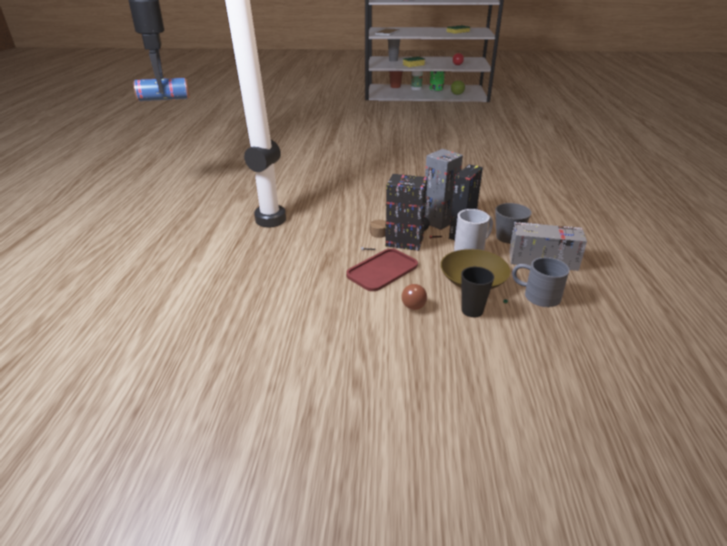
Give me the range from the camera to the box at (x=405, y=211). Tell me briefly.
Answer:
Depth: 4.0 feet.
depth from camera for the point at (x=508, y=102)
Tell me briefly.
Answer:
Looks like 8.0 feet.
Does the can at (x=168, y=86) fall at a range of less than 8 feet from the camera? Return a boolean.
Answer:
True
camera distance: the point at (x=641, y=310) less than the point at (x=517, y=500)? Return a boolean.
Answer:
False
